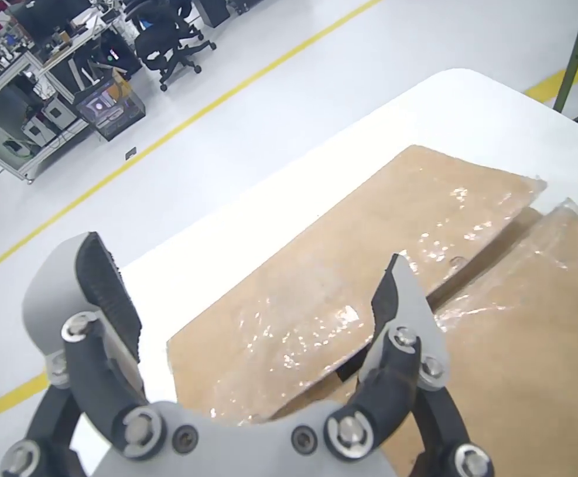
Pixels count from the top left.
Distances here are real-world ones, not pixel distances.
The straight-line distance between the spot at pixel (246, 128) and the spot at pixel (344, 12) is 1.29 m.
The spot at pixel (419, 160) appears at a camera distance of 0.27 m.
Straight-line distance, the spot at pixel (342, 34) to the spot at pixel (152, 2): 1.63 m.
